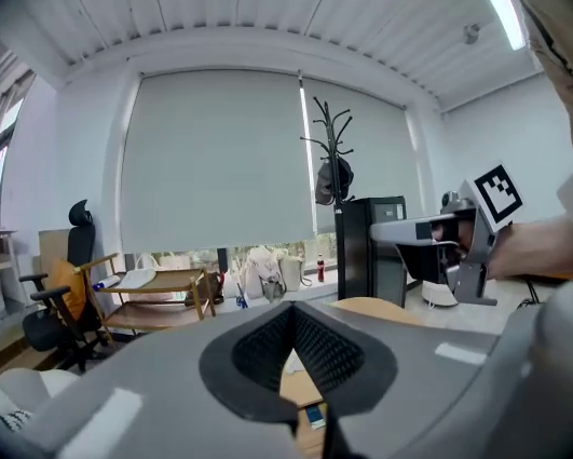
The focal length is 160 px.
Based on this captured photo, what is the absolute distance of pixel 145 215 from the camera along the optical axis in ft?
3.88

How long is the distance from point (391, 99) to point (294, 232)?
251.7 cm

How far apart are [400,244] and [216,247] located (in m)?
1.39

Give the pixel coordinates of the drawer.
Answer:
[308,397]

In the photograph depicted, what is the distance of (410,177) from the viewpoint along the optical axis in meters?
1.91

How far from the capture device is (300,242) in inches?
67.46

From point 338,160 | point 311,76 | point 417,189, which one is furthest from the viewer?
point 417,189

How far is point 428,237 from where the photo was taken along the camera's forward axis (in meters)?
0.15

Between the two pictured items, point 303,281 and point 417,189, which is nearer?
point 303,281

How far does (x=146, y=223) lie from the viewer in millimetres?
1188

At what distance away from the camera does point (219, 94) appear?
128.7cm

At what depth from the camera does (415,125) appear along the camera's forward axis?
182.2cm

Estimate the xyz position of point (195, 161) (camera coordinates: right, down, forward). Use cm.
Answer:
(-80.3, -59.2, 127.8)

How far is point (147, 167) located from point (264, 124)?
116.8 cm

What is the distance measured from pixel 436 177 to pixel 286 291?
2570 mm

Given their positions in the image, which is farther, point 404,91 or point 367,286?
point 404,91

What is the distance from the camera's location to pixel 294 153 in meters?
1.49

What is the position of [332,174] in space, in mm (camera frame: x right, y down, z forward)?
(298, -356, 994)
